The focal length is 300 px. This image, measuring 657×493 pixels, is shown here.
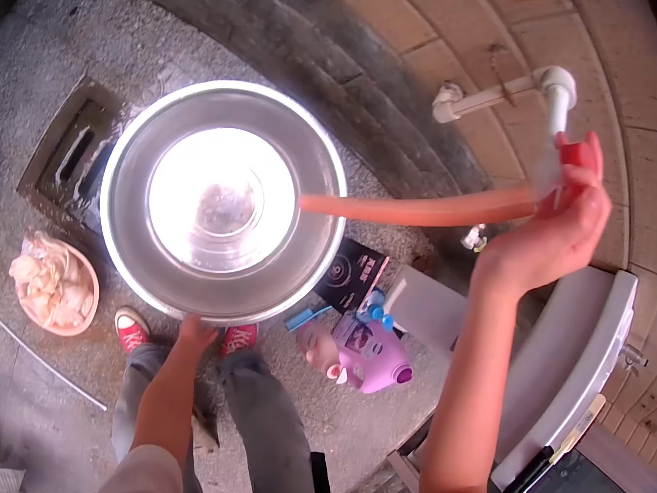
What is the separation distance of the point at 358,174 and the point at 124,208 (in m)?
0.653

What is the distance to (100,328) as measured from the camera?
27.15 inches

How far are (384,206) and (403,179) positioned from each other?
521 mm

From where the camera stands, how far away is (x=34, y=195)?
525 millimetres

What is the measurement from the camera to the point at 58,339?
63.4cm

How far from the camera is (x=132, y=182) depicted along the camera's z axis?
56.9 centimetres

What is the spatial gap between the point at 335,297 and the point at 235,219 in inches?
13.36

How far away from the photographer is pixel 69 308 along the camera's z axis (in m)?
0.522

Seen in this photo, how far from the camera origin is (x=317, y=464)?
450 mm

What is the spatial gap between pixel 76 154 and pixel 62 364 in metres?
0.678

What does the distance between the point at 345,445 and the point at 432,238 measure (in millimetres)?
993

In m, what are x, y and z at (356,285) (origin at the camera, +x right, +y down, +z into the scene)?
(0.071, 0.097, 0.758)

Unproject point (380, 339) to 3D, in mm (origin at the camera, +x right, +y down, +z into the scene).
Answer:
(152, 259, 824)

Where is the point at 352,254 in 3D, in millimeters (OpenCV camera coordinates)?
(62, 19, 776)

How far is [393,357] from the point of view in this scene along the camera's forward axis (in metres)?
0.766

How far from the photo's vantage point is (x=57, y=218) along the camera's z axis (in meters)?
0.577

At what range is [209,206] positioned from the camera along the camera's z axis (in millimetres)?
757
